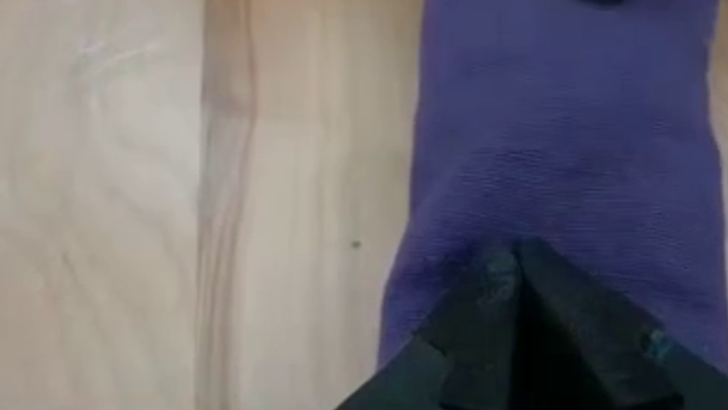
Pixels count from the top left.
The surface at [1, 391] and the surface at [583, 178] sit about 0.091 m from each other.
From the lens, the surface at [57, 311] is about 0.114 m away.
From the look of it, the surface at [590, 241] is 0.103 m from the camera.
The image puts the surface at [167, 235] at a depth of 0.120 m.
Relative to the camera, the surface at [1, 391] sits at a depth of 0.109 m.
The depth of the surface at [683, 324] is 0.100 m.
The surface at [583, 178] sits 0.106 m from the camera.
